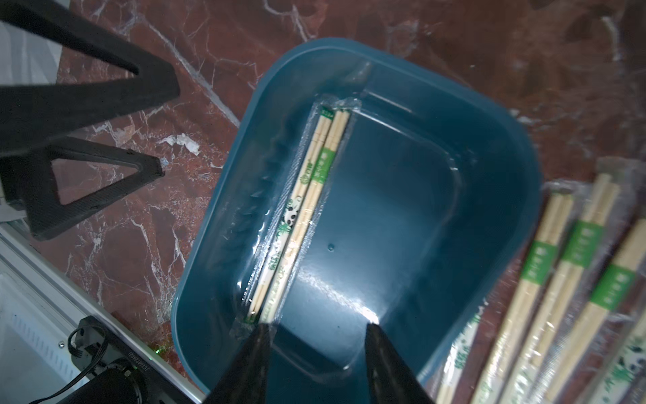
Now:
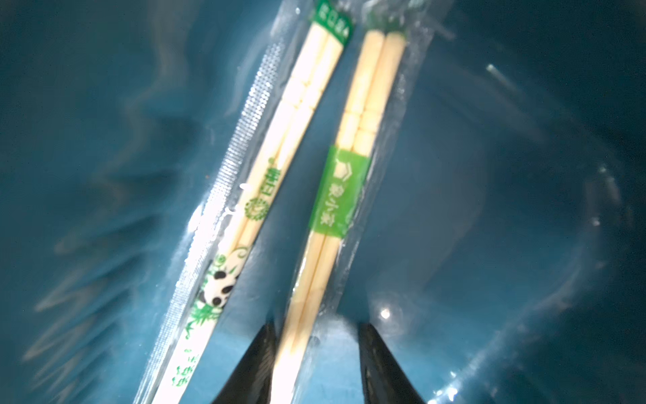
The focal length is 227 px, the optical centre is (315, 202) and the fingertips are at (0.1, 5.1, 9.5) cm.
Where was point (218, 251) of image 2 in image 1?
[290, 197]
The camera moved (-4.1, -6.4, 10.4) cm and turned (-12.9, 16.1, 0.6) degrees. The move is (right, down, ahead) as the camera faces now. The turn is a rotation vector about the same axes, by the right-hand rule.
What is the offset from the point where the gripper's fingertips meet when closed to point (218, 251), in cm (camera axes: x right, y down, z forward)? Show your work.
In image 1: (290, 197)
Lens distortion: small
Without the rotation = (290, 197) rotated by (12.9, -16.1, -0.6) degrees = (219, 143)
Shift in y = 143 − 251 = -108 px
Pixels from centre = 143 − 202 = -59 px
Depth = (focal length × move down − pixels from centre × move ahead) ÷ shift = (227 × (-6.4) − (-59) × 10.4) ÷ (-108) = (-1452.8 − (-613.6)) ÷ (-108) = -839.2 ÷ (-108) = 7.8 cm
Right of the camera ≈ -3.3 cm
Down from the camera ≈ 1.5 cm
From the fingertips = (right, down, depth) − fingertips = (-3.3, 1.5, 7.8) − (0.1, 5.1, 9.5) = (-3.4, -3.6, -1.7) cm
Would closing now pinch that exact spot? no
